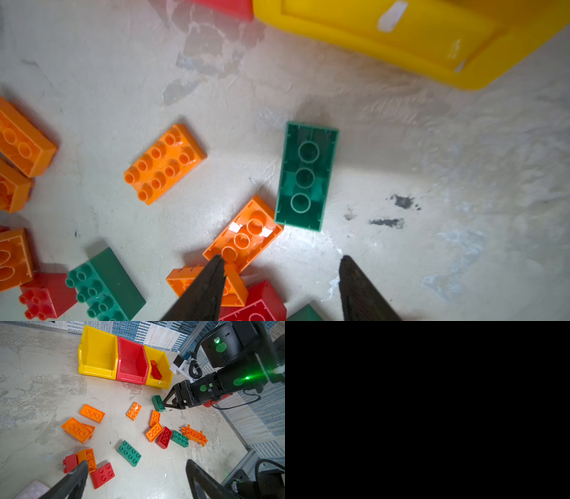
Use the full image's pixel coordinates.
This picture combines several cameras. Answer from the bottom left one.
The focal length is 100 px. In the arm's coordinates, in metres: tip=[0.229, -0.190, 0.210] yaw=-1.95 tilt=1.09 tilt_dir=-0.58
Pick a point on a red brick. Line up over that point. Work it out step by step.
Red brick: pixel (102, 473)
Spot straight below the gripper: (108, 472)
Offset right in the picture ~ -0.013 m
Offset up in the picture ~ -0.002 m
Picture right, in the arm's axes = (cos(yaw), sin(yaw)) = (cos(-1.95), sin(-1.95)) = (-0.370, -0.929)
Picture up, in the arm's axes = (-sin(yaw), cos(yaw)) = (0.929, -0.370)
Move = offset right * picture right + offset up * picture up = -0.013 * (-0.370, -0.929) + (-0.002) * (0.929, -0.370) = (0.003, 0.013) m
Target = tip + move = (0.229, -0.190) + (0.003, 0.013) = (0.232, -0.177) m
Length of the move = sqrt(0.003**2 + 0.013**2) = 0.013 m
Lined up before the move (within 0.02 m)? 0.013 < 0.02, so yes
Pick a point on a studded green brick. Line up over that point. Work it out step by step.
Studded green brick: pixel (129, 453)
Spot straight below the gripper: (108, 472)
Offset right in the picture ~ 0.050 m
Offset up in the picture ~ 0.042 m
Picture right, in the arm's axes = (cos(yaw), sin(yaw)) = (cos(-1.95), sin(-1.95)) = (-0.370, -0.929)
Picture up, in the arm's axes = (-sin(yaw), cos(yaw)) = (0.929, -0.370)
Move = offset right * picture right + offset up * picture up = 0.050 * (-0.370, -0.929) + 0.042 * (0.929, -0.370) = (0.021, -0.062) m
Target = tip + move = (0.229, -0.190) + (0.021, -0.062) = (0.250, -0.252) m
Length of the move = sqrt(0.021**2 + (-0.062)**2) = 0.065 m
Lined up before the move (within 0.02 m)? 0.065 >= 0.02, so no
